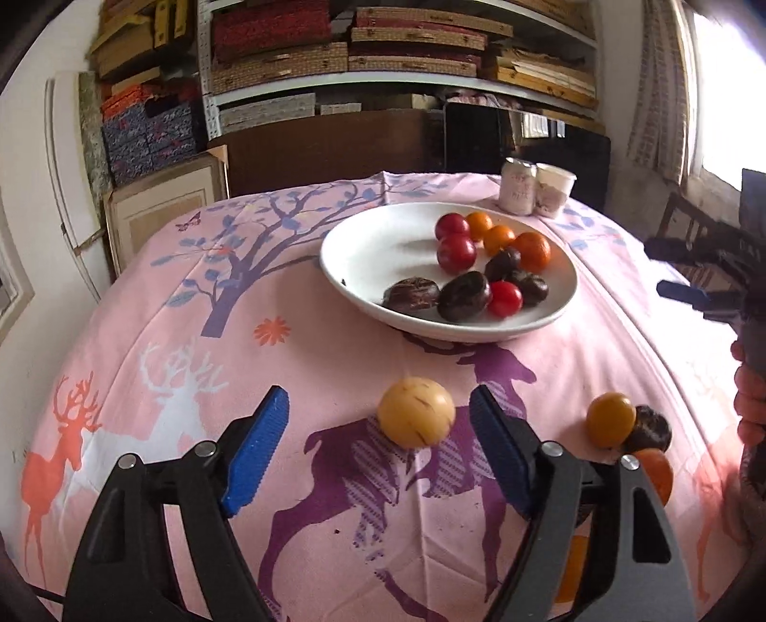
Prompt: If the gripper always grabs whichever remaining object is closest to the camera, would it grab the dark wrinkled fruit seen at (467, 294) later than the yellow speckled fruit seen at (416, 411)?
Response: Yes

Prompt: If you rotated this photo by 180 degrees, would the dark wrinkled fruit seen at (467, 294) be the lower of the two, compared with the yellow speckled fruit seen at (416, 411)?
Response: Yes

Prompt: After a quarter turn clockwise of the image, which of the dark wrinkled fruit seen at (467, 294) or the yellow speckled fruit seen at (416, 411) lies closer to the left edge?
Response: The yellow speckled fruit

